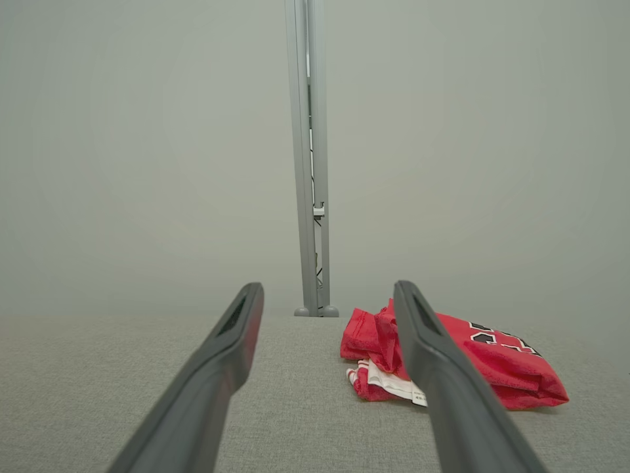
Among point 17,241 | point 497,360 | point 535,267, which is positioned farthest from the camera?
point 17,241

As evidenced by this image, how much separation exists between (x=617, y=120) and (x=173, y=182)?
0.942m

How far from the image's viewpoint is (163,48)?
0.673 metres

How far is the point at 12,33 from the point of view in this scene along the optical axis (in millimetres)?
691

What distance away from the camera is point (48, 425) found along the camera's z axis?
30.1cm

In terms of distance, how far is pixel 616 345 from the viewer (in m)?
0.738

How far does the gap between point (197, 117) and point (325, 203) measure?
0.335 meters

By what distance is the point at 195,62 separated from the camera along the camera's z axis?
0.675 metres

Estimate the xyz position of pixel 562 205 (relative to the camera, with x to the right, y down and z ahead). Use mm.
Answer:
(528, -65, 668)

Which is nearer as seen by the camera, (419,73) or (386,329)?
(386,329)

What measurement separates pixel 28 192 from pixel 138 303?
37.9 cm

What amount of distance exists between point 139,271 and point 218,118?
43.1 cm

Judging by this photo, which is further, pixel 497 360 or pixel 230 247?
pixel 230 247

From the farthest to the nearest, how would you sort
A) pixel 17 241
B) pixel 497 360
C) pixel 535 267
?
pixel 17 241 > pixel 535 267 > pixel 497 360

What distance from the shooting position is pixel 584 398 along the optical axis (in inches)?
12.27

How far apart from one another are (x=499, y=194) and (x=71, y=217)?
3.283 feet

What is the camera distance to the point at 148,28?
66.4cm

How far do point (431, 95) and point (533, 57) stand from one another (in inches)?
7.94

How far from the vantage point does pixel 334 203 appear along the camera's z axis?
2.413 feet

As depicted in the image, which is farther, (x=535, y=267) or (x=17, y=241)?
(x=17, y=241)

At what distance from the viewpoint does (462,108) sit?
0.644 metres

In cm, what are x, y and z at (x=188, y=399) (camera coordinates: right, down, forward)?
(-2.7, 3.5, 7.0)

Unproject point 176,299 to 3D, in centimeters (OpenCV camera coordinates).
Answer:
(-35.1, 16.0, 83.5)
